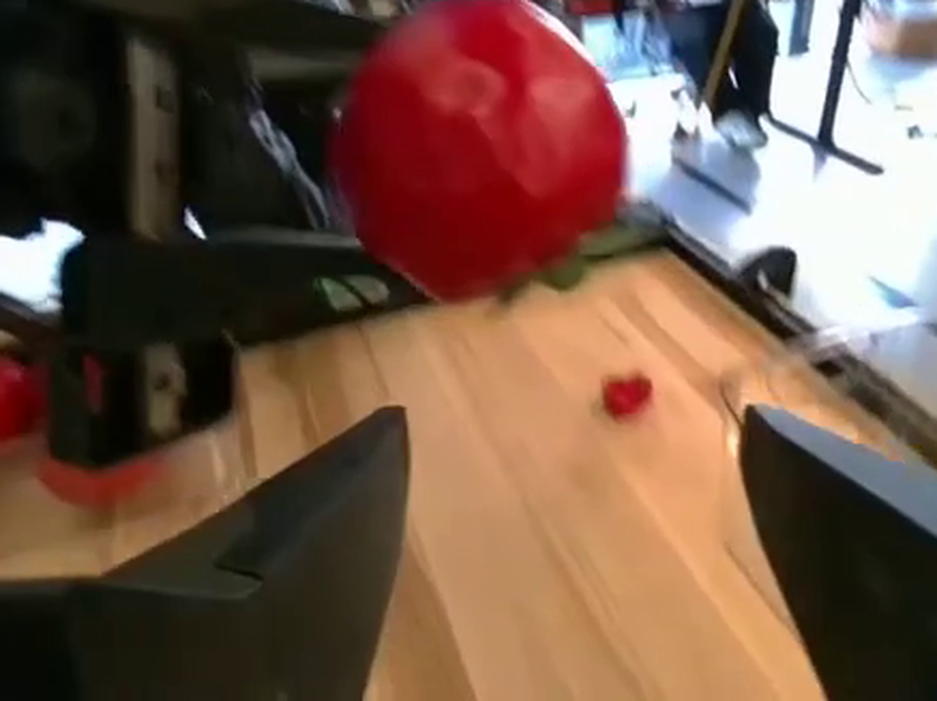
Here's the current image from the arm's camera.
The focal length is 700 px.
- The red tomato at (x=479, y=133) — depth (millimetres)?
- 133 millimetres
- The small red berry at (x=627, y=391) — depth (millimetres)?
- 493 millimetres
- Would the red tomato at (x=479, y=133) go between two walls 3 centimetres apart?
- No
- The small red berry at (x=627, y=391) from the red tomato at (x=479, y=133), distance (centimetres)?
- 37.9 centimetres
